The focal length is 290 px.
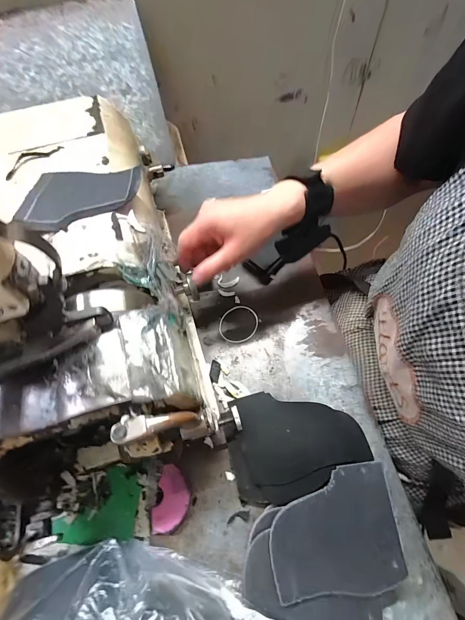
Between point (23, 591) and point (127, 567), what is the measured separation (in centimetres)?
8.5

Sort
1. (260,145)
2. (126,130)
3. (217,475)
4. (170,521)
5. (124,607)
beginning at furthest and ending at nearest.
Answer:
(260,145), (126,130), (217,475), (170,521), (124,607)

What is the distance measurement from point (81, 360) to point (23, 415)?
5.1cm

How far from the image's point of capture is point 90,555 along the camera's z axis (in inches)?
9.72

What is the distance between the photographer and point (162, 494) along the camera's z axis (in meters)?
0.283

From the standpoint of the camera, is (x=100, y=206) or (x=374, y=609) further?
(x=100, y=206)

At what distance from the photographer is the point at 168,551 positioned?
26.0 centimetres

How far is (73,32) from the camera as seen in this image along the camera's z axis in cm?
49.3

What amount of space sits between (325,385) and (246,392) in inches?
3.72

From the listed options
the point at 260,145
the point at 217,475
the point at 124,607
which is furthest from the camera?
the point at 260,145

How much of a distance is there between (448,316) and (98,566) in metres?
0.344

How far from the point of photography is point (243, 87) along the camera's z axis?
61.3cm

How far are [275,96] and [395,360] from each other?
640mm

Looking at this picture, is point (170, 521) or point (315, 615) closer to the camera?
point (315, 615)

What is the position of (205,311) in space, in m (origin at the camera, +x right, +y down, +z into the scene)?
(-0.037, 0.004, 0.405)

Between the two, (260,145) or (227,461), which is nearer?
(227,461)

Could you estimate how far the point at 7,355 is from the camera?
0.211m

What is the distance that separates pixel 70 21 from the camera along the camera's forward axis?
48.9 centimetres

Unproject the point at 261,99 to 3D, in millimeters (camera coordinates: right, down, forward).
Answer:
(63, -443, 641)

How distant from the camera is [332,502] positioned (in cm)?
25.5

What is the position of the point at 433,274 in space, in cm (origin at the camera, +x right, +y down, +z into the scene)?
(14.5, -2.5, 20.6)

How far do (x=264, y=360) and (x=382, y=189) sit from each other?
0.789 ft

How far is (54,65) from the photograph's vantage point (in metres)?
0.501
